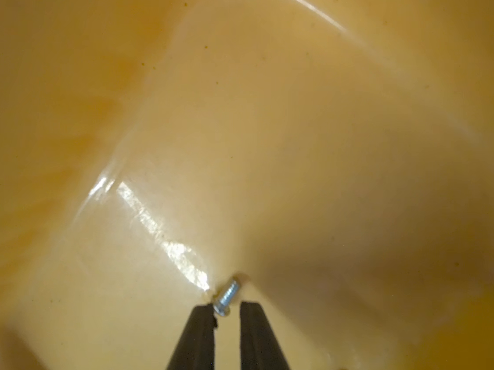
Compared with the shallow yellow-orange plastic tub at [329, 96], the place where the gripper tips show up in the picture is lower.
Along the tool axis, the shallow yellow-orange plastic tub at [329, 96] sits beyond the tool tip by 4 centimeters.
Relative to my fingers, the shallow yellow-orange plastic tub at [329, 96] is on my right.
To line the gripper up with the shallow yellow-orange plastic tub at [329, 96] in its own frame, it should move 4 centimeters right and 6 centimeters up.
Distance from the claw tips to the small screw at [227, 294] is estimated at 3 centimeters.
